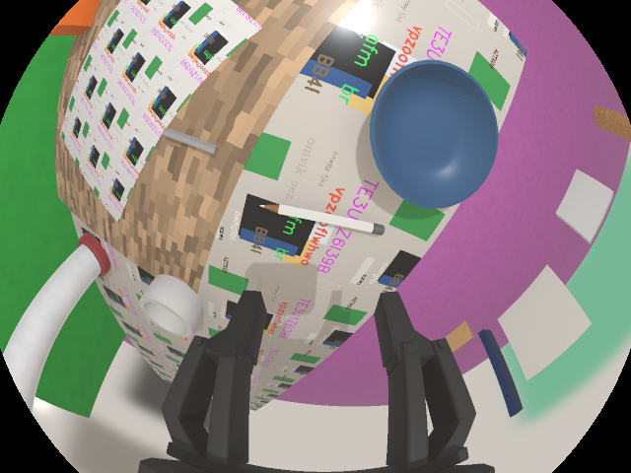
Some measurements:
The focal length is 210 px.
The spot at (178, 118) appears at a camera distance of 0.140 m.
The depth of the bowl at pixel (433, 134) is 0.142 m.
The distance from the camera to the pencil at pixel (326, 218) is 0.184 m.
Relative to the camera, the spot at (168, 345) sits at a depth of 0.406 m.
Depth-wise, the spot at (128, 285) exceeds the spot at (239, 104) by 0.139 m.
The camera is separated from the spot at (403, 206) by 0.185 m.
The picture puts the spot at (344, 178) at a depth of 0.173 m.
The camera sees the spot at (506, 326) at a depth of 1.514 m.
